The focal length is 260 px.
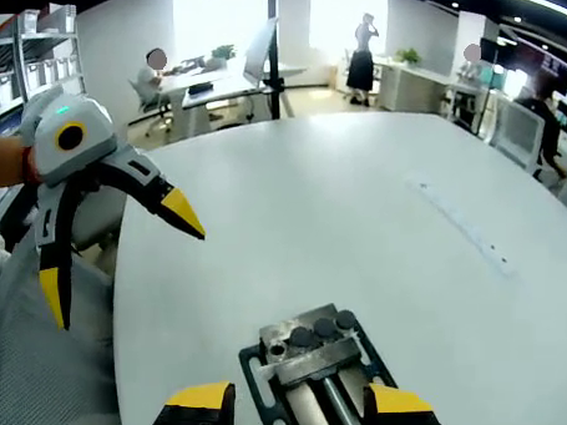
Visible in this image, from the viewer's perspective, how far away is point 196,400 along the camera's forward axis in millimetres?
77

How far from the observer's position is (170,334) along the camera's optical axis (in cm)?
26.6

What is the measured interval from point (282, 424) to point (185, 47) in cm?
443.5

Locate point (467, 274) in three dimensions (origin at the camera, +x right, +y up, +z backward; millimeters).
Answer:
(275, -81, -319)

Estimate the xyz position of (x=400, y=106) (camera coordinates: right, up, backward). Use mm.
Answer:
(1647, 1606, -3378)

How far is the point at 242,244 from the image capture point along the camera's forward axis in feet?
1.244

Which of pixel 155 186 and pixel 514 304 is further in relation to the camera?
pixel 514 304

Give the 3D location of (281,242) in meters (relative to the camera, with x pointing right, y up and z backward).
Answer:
(-0.004, -0.043, -0.380)

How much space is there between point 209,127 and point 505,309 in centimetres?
283.0

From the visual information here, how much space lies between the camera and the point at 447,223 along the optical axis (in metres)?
0.411

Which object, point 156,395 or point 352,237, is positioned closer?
point 156,395

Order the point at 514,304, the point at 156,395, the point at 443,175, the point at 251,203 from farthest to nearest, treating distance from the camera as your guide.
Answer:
the point at 443,175
the point at 251,203
the point at 514,304
the point at 156,395

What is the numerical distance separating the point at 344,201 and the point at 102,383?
0.463 m

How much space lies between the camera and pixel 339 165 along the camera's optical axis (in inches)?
22.28

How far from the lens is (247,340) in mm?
261

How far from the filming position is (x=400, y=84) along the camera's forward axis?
124.51 inches

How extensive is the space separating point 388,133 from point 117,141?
726 millimetres

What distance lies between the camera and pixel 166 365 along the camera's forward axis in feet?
0.771

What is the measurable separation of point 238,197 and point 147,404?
0.362 m

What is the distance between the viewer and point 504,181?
0.568 metres

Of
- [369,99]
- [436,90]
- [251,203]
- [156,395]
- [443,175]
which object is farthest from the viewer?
[369,99]

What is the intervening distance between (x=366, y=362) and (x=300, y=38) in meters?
4.705

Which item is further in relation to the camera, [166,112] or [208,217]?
[166,112]
